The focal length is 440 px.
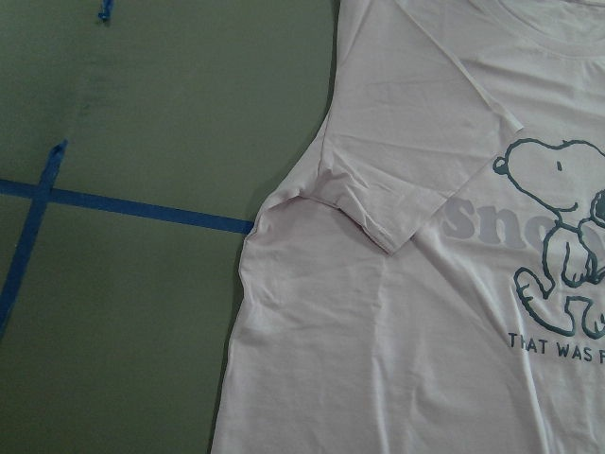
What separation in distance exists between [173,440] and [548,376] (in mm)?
262

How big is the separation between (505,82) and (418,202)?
0.491 ft

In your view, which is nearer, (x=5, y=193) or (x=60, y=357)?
(x=60, y=357)

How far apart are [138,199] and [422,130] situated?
0.228m

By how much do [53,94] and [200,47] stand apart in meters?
0.116

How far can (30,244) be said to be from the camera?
0.292 metres

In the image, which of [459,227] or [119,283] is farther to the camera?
[459,227]

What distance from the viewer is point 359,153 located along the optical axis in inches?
13.68

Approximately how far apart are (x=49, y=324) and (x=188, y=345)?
8.8cm

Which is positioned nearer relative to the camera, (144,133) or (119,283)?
(119,283)

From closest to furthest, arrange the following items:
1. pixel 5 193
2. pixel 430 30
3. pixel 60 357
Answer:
pixel 60 357
pixel 5 193
pixel 430 30

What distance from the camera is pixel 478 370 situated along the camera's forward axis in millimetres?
310

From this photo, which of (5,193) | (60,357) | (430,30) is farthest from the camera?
(430,30)

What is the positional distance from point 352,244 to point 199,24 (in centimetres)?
22.0

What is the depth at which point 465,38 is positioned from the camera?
0.398m

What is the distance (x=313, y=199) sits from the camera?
33.0 centimetres

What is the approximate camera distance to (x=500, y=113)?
0.379 meters

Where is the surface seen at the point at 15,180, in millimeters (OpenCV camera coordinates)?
(-198, -34, 303)

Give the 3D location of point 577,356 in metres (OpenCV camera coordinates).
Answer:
(0.203, 0.094, 0.325)

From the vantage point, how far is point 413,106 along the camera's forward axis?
369 millimetres

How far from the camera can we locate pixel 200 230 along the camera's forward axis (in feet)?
1.023

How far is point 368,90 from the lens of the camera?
0.367m

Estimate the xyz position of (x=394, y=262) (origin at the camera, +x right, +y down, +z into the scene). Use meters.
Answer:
(0.067, 0.024, 0.323)
